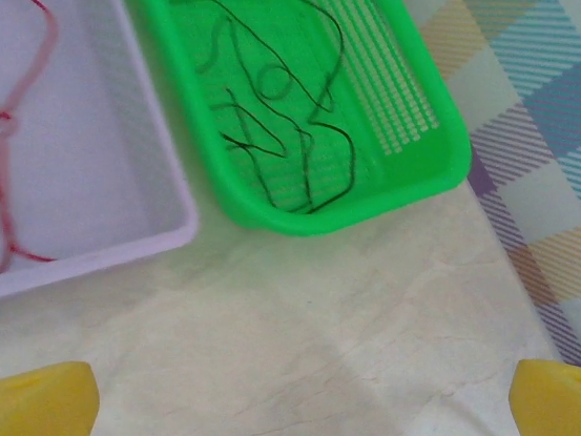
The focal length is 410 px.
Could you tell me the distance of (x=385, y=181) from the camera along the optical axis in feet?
1.474

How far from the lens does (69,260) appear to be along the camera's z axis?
0.715 feet

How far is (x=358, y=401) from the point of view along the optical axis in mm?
351

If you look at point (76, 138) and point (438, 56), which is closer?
point (76, 138)

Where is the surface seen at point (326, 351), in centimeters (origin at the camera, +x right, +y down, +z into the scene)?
(3.1, 11.6, 35.5)

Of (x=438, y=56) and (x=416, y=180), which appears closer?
(x=416, y=180)

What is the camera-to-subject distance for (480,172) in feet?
1.947

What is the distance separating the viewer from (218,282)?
13.15 inches

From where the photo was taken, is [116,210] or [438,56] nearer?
[116,210]

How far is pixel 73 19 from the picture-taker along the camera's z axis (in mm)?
357

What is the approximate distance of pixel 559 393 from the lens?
7.6 cm

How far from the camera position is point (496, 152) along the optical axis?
56.8cm

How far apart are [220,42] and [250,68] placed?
3.9 cm

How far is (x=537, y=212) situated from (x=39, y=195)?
0.568m

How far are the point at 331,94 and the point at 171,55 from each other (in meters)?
0.230

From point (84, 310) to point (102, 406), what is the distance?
2.54 inches

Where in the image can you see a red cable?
(1, 174)

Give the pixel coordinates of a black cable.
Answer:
(282, 115)

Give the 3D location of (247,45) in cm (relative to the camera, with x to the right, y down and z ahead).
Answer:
(-4.5, -18.1, 43.8)
